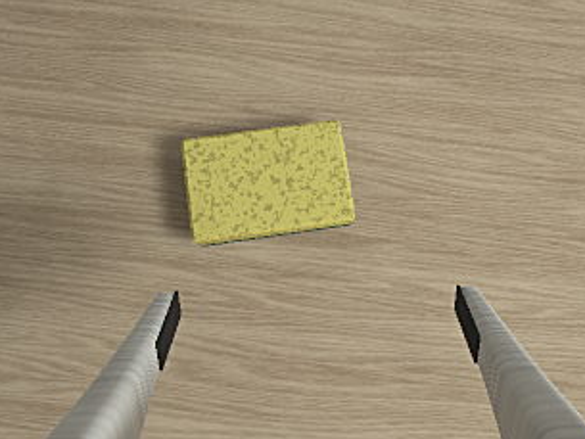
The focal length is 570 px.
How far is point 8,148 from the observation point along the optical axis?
356mm

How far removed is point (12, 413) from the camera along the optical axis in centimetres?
33.1

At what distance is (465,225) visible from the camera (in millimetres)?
340

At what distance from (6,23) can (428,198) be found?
28.6 centimetres

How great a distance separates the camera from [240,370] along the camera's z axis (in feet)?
1.085

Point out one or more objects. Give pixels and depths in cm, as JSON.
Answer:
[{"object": "sponge", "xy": [267, 183], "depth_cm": 32.3}]

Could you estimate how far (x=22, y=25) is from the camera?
14.51 inches

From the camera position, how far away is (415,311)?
0.333m

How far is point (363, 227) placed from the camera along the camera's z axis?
342mm

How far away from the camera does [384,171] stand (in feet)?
1.138

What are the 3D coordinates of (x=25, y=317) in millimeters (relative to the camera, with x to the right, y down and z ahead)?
(-152, 56, 340)

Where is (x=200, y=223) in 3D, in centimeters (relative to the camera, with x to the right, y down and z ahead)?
(-5.0, 0.2, 32.0)
